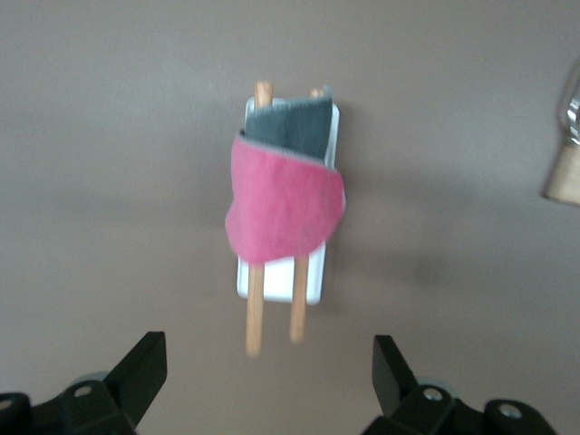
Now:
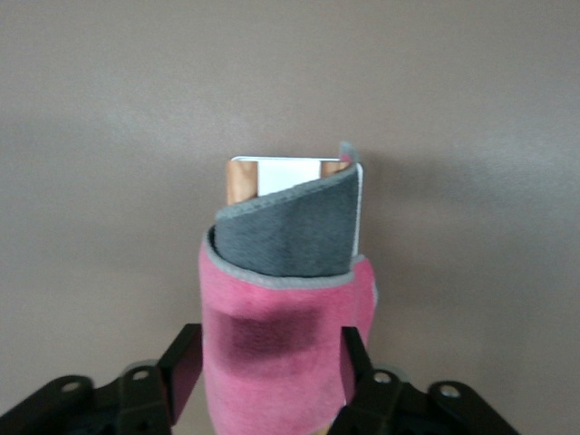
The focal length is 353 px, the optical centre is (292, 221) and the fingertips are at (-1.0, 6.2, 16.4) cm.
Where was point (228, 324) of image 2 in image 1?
[251, 178]
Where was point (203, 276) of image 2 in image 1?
[234, 155]
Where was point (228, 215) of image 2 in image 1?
[255, 115]
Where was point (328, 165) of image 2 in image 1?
[313, 90]
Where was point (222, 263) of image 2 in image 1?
[250, 139]
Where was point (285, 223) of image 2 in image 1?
[287, 121]
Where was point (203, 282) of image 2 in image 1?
[233, 159]
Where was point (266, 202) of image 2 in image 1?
[277, 108]
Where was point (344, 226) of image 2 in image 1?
[321, 132]
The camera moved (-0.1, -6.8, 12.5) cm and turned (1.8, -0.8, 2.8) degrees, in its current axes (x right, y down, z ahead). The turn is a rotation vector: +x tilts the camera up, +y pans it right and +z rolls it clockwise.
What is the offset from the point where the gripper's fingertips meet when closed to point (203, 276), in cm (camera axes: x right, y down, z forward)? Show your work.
In image 1: (234, 155)
Lens distortion: small
Corrected for the turn = (234, 155) rotated by (-1.8, 0.8, -2.8) degrees = (236, 169)
Shift in y = 169 - 276 = -107 px
Pixels from centre = 169 - 221 = -52 px
Depth = (focal length · move down - pixels from centre · move ahead) / shift = (353 · (-6.8) - (-52) · 12.5) / (-107) = (-2400.4 - (-650)) / (-107) = -1750.4 / (-107) = 16.4 cm
Right of the camera = (x - centre x) · depth / focal length = (203 - 292) · 16.4 / 353 = -4.1 cm
Down from the camera = (y - centre y) · depth / focal length = (276 - 221) · 16.4 / 353 = 2.6 cm
Offset = (right, down, depth) - fingertips = (-4.1, 2.6, 16.4) - (-1.0, 6.2, 16.4) = (-3.1, -3.6, 0.0) cm
Between the fingers? no
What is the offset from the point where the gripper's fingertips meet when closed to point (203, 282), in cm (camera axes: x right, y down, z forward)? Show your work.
In image 1: (233, 159)
Lens distortion: small
Corrected for the turn = (233, 159) rotated by (-1.8, 0.8, -2.8) degrees = (236, 173)
Shift in y = 173 - 282 = -109 px
Pixels from centre = 173 - 221 = -48 px
Depth = (focal length · move down - pixels from centre · move ahead) / shift = (353 · (-6.8) - (-48) · 12.5) / (-109) = (-2400.4 - (-600)) / (-109) = -1800.4 / (-109) = 16.5 cm
Right of the camera = (x - centre x) · depth / focal length = (203 - 292) · 16.5 / 353 = -4.2 cm
Down from the camera = (y - centre y) · depth / focal length = (282 - 221) · 16.5 / 353 = 2.9 cm
Offset = (right, down, depth) - fingertips = (-4.2, 2.9, 16.5) - (-1.0, 6.2, 16.4) = (-3.2, -3.3, 0.1) cm
Between the fingers? no
